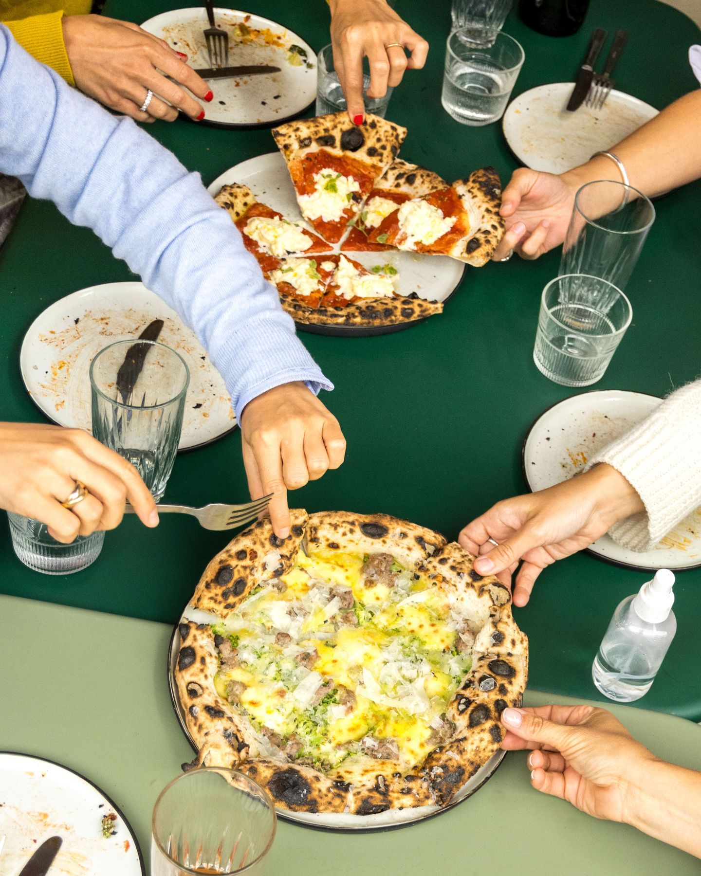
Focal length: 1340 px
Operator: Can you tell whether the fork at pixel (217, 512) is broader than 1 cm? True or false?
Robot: True
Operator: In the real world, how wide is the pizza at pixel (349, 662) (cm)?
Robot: 27.9
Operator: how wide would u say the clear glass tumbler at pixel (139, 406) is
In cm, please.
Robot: 8.0
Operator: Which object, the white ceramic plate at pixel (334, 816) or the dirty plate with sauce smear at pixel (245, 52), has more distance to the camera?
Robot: dirty plate with sauce smear
